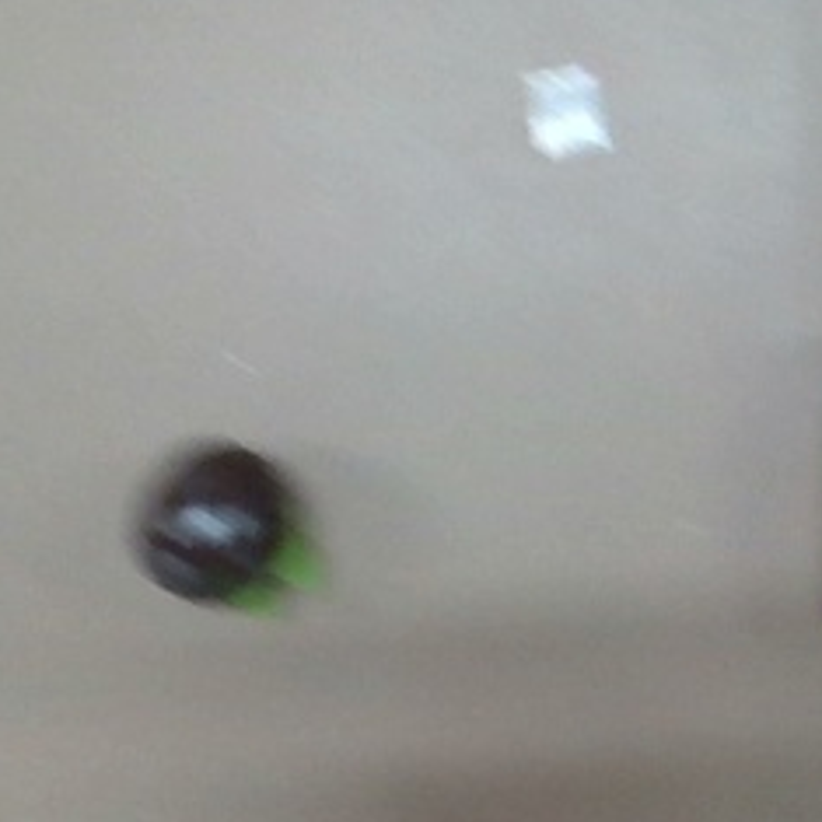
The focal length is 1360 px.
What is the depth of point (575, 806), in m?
0.556
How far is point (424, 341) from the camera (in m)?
0.540
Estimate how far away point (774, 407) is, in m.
0.533
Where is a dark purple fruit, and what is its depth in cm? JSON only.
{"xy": [218, 515], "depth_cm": 49.4}
